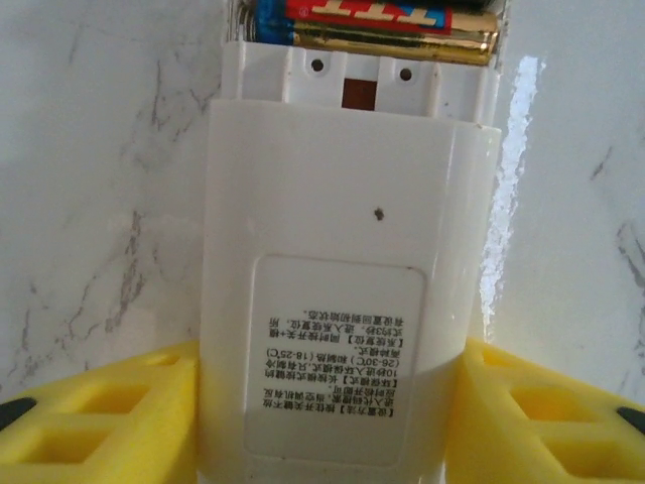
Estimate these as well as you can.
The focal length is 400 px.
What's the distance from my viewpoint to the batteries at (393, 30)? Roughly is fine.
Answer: about 64 mm
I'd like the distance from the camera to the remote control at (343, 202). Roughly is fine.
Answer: about 63 mm
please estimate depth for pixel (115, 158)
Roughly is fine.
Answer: about 85 mm
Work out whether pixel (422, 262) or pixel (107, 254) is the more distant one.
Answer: pixel (107, 254)
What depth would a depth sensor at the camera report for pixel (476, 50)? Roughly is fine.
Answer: about 64 mm
